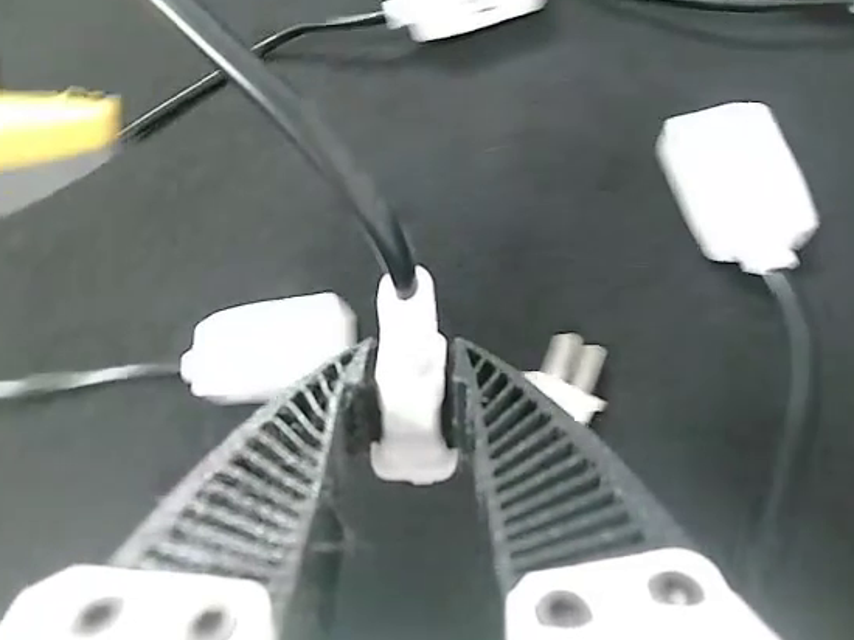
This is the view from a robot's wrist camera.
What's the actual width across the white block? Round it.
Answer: 4cm
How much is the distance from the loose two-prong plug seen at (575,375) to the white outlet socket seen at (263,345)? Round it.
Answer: 10cm
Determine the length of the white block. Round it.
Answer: 6cm
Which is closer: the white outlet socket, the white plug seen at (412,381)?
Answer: the white plug
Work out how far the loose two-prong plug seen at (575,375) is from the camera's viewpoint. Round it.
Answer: 22cm
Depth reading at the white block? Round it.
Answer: 23cm
